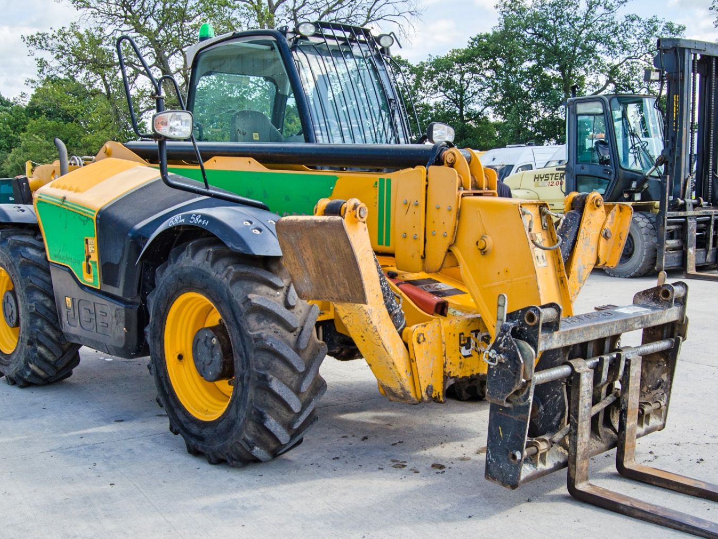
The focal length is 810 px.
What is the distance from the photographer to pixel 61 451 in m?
4.60

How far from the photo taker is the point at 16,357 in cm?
596

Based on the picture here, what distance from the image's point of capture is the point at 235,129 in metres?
5.54

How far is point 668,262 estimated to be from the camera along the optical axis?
39.1ft

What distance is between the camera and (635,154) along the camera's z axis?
13.3 metres

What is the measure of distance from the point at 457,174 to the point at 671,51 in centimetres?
915

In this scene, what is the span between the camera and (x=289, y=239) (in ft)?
12.4

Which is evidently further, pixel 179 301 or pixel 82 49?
pixel 82 49

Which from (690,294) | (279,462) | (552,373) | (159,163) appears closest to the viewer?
(552,373)

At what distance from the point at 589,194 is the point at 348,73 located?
71.0 inches

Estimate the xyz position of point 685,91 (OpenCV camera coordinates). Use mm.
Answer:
(4835, -2631, 11799)

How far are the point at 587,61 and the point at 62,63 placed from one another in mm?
25226

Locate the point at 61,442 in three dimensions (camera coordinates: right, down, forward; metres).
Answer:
(-1.73, 1.00, 4.78)

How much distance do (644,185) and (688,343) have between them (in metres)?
6.44

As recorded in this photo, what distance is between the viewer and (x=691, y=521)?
335cm

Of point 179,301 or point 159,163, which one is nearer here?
point 179,301

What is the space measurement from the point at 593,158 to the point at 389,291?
428 inches

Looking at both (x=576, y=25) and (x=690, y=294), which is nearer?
(x=690, y=294)

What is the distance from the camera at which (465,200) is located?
428 cm

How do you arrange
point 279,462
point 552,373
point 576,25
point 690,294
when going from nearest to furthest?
1. point 552,373
2. point 279,462
3. point 690,294
4. point 576,25

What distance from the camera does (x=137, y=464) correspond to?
4346 mm

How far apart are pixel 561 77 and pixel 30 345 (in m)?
38.4

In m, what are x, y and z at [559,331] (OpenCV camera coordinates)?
(0.89, 0.27, 3.56)
